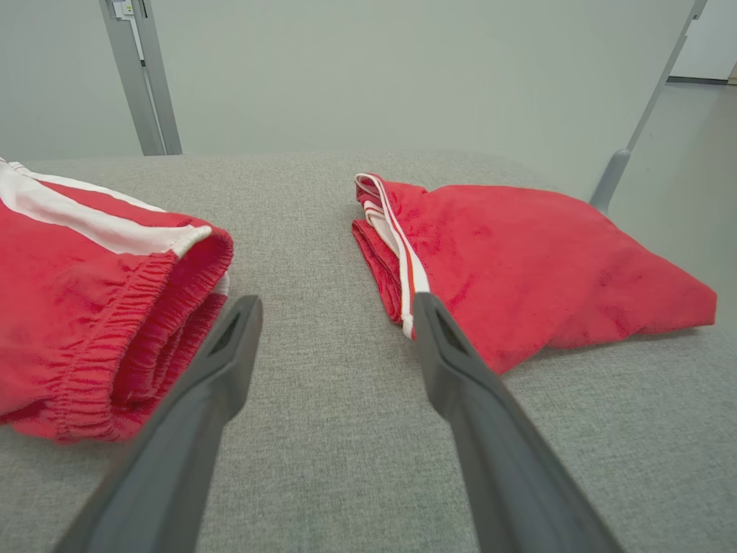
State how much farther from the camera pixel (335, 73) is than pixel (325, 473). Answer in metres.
about 0.508 metres
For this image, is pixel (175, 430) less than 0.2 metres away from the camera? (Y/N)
Y
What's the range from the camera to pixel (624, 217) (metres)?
about 1.412 metres
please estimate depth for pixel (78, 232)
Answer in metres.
about 0.220 metres
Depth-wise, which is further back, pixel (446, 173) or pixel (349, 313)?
pixel (446, 173)
